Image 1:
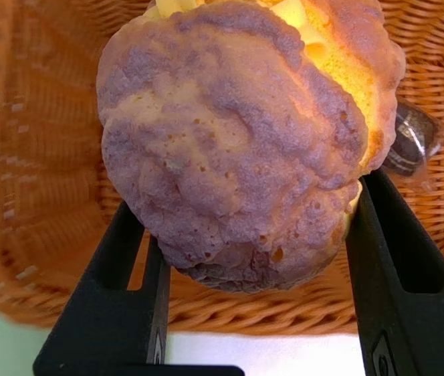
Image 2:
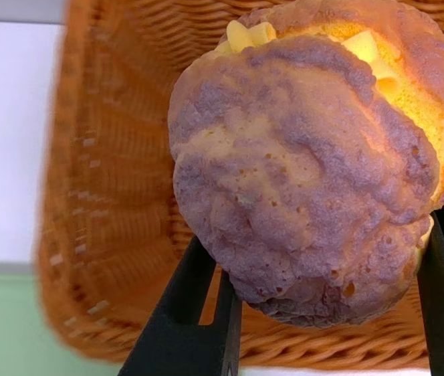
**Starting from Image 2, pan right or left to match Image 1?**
right

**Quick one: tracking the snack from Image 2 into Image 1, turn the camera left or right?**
left

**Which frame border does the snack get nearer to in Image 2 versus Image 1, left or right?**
right

